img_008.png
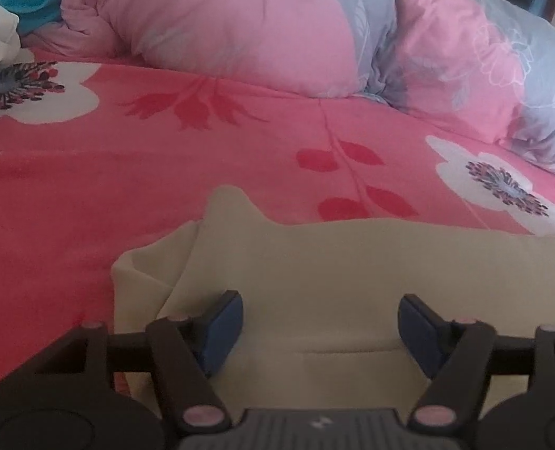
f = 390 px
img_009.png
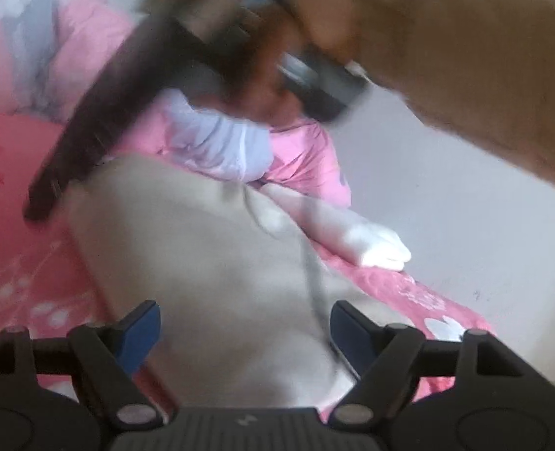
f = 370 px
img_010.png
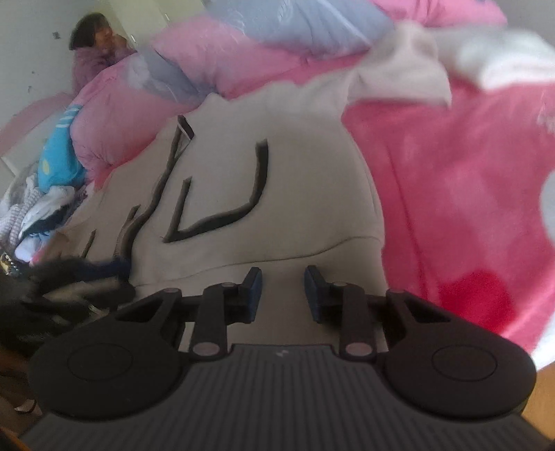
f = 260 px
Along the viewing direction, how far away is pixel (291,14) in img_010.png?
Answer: approximately 41.1 cm
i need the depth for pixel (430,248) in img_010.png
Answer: approximately 13.4 cm
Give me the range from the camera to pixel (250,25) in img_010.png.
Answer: approximately 43.4 cm
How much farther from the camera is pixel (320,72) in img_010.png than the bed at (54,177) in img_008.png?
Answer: 28.0 cm
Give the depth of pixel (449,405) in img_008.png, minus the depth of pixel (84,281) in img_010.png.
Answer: -9.3 cm
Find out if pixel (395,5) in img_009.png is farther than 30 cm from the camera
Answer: no
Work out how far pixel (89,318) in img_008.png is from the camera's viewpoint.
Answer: approximately 14.2 cm
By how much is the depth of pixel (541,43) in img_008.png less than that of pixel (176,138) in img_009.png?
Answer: 20.7 cm
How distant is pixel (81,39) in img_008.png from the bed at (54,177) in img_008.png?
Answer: approximately 27.9 cm
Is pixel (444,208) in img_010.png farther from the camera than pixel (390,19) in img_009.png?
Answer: no
